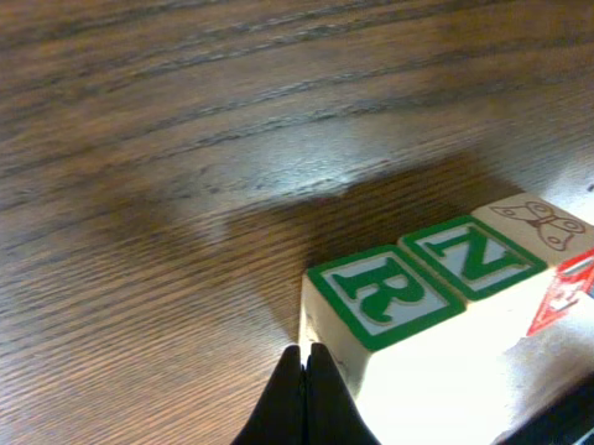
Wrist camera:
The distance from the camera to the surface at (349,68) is 80 mm.
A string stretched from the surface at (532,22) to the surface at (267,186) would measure 78 mm.
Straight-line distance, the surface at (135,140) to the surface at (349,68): 43 mm.
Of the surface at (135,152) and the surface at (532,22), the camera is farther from the surface at (532,22).
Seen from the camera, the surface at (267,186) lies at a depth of 86 mm.
